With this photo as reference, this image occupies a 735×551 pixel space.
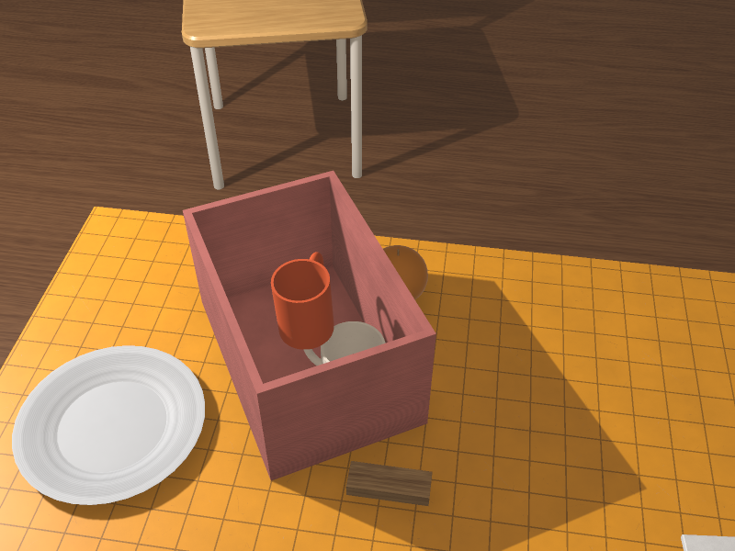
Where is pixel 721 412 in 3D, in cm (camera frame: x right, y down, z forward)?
(43.6, 16.9, 101.1)

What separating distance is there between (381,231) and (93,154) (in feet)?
2.883

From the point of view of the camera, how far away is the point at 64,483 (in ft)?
3.043

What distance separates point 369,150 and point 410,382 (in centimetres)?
151.6

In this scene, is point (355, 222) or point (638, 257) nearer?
point (355, 222)

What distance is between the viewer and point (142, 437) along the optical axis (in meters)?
0.979

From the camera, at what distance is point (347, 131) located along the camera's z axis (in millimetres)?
2419

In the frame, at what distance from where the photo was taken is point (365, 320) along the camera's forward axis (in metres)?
1.096

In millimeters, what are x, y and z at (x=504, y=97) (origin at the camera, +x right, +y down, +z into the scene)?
(425, -551, 2543)

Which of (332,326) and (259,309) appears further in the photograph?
(259,309)

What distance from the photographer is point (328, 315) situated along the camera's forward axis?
0.943 metres

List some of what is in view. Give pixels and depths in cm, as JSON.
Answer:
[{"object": "plate", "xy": [108, 425], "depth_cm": 99.1}, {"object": "mug", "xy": [303, 315], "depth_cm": 91.5}, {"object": "block", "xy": [389, 483], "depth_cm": 92.1}]

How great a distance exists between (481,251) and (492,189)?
41.89 inches

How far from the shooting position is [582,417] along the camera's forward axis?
39.59 inches

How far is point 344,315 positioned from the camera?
111.6 centimetres

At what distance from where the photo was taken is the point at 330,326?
37.81 inches

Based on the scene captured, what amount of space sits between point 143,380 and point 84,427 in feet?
0.295

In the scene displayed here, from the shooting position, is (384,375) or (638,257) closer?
(384,375)
